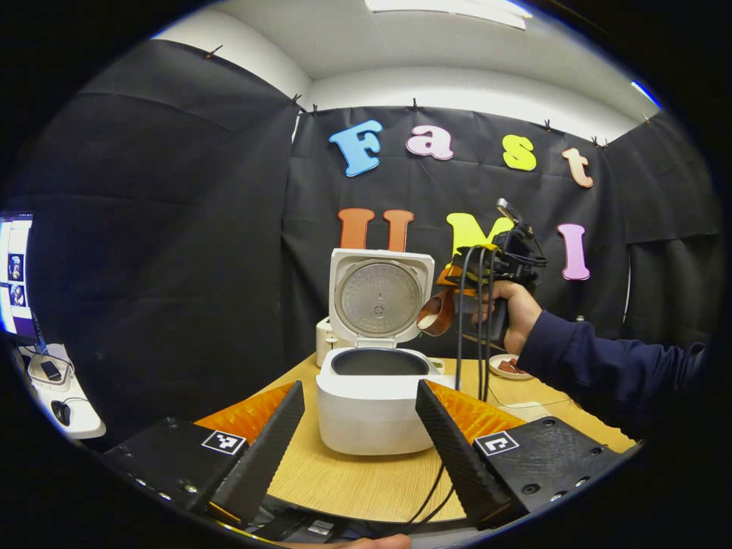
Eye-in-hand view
depth of pixel (507, 115)
A rough figure will do.
84 cm, roughly.
Compared with pixel (425, 449), is pixel (247, 289) closer to the camera? (yes/no)
No.
Is pixel (191, 340) set back farther from the camera than pixel (334, 98)? (yes/no)
No.
Pixel (266, 227) is how far from the camera? A rough figure will do.
About 86 cm from the camera.
Checking: how far is pixel (336, 418) from my camera right now? A rough figure will do.
Around 26 cm.
